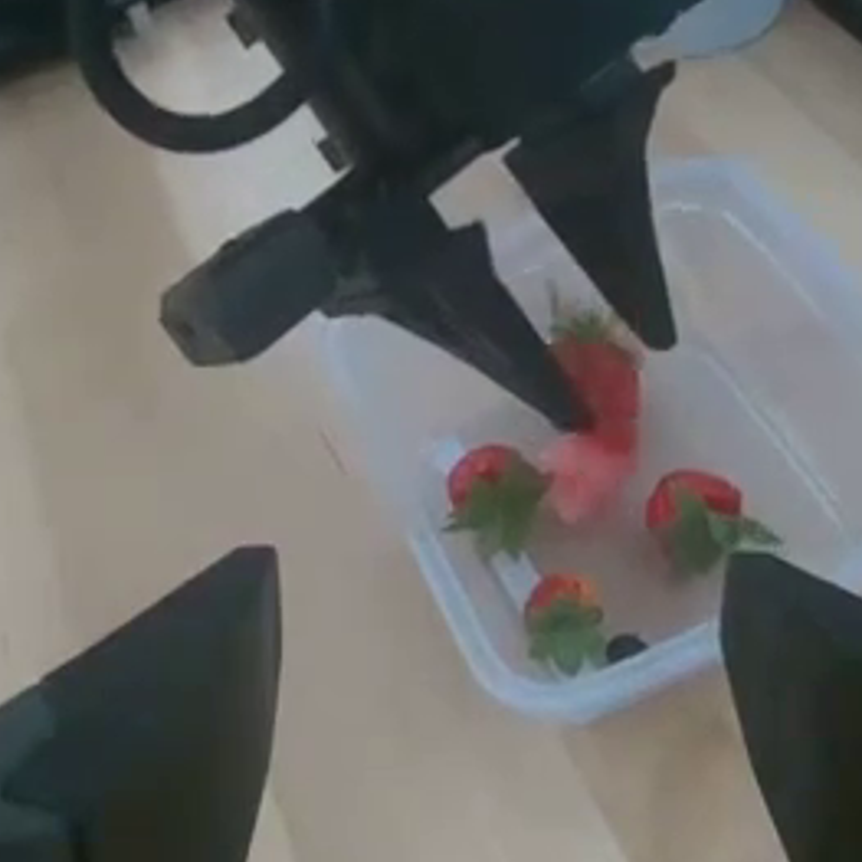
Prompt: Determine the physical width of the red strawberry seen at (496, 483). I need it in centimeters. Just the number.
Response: 3.3

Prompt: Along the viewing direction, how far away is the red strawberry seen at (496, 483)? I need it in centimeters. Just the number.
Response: 36.4

